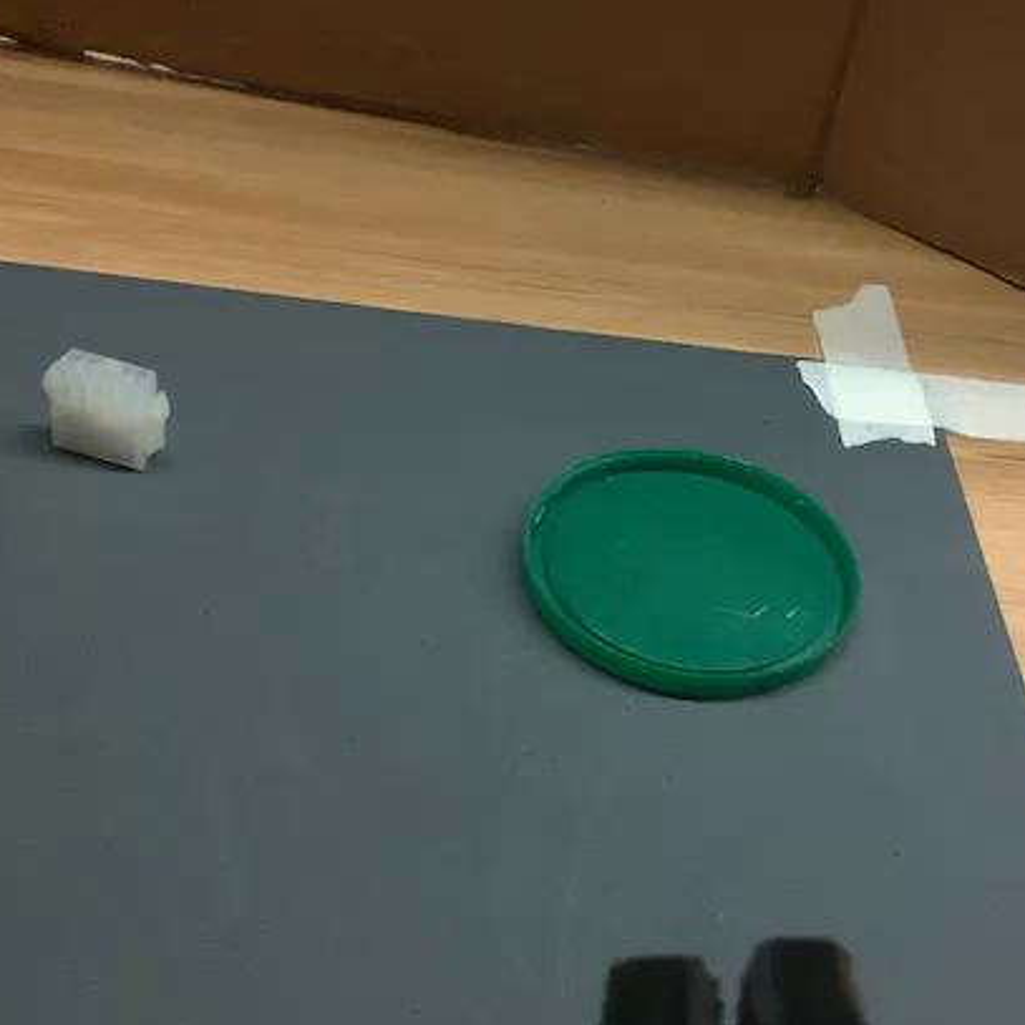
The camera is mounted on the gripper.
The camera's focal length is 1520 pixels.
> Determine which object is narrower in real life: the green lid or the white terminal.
The white terminal.
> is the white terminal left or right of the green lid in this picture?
Left.
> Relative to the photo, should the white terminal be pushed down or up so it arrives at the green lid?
Down.
